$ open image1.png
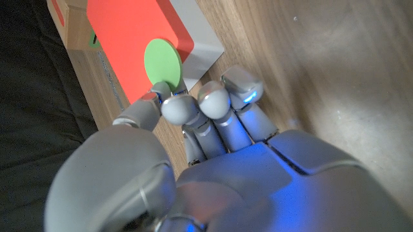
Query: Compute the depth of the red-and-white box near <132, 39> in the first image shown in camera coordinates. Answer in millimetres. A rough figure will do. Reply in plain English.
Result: Around 165 millimetres.
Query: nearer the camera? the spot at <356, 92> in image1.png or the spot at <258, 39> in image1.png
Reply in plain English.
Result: That would be the spot at <356, 92> in image1.png.
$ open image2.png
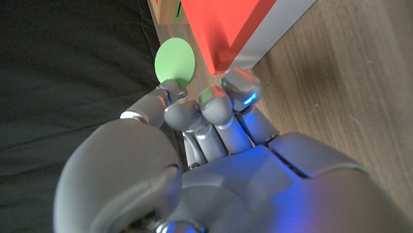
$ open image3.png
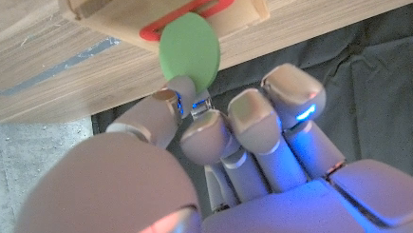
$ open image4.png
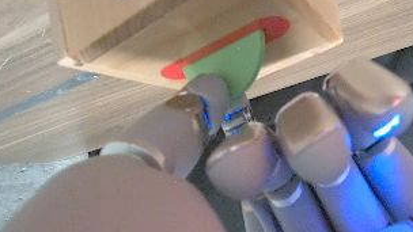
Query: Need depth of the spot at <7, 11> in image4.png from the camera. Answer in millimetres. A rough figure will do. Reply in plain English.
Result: 268 millimetres or so.
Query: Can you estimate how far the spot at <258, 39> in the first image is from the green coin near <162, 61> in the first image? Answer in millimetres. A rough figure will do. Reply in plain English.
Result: I get 105 millimetres.
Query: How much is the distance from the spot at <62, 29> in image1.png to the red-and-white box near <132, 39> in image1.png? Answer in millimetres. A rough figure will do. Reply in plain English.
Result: I'd say 218 millimetres.
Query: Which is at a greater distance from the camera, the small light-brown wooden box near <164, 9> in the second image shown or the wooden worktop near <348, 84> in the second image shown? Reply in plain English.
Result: the small light-brown wooden box
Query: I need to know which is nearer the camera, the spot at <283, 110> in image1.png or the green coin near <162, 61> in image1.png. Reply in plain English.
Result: It's the green coin near <162, 61> in image1.png.
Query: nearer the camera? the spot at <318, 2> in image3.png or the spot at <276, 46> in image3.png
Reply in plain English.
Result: The spot at <318, 2> in image3.png, it seems.
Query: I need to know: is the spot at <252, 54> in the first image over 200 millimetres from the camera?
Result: No.
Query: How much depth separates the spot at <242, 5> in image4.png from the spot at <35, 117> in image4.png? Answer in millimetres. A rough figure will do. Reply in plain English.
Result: 393 millimetres.
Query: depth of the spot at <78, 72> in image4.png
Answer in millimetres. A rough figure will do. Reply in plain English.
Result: Maybe 377 millimetres.
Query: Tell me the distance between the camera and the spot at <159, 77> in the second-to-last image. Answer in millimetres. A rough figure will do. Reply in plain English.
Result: I'd say 516 millimetres.
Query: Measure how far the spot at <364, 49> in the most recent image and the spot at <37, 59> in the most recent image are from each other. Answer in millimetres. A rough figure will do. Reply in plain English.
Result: It's about 378 millimetres.
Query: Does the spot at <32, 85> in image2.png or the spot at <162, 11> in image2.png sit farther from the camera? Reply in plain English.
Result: It's the spot at <32, 85> in image2.png.
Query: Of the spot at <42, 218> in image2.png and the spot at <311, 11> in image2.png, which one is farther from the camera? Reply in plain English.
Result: It's the spot at <42, 218> in image2.png.
